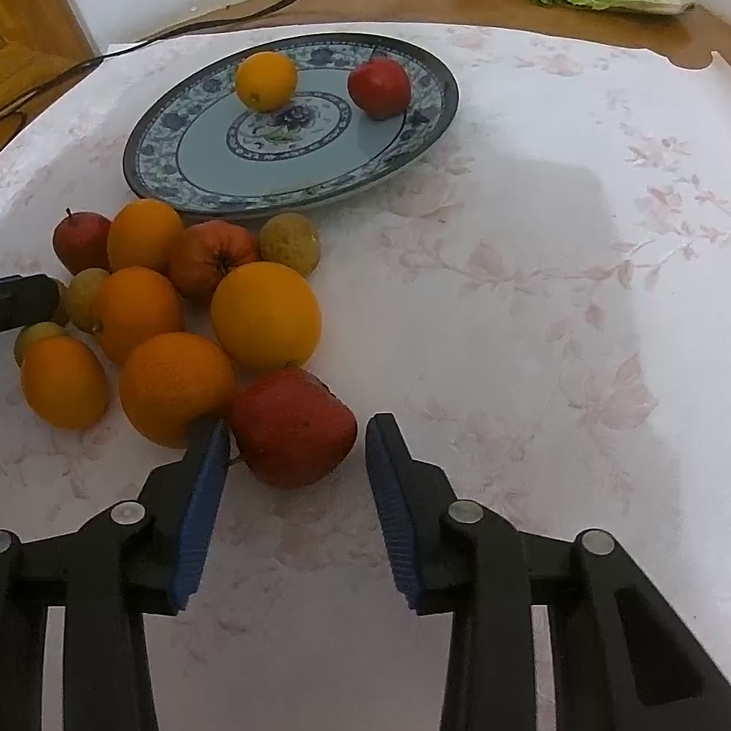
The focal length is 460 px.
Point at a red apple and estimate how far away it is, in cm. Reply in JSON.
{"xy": [296, 439], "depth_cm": 10.5}
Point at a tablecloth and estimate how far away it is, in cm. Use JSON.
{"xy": [594, 295], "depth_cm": 13.5}
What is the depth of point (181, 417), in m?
0.119
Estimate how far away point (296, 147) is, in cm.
21.2
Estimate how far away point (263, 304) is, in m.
0.130
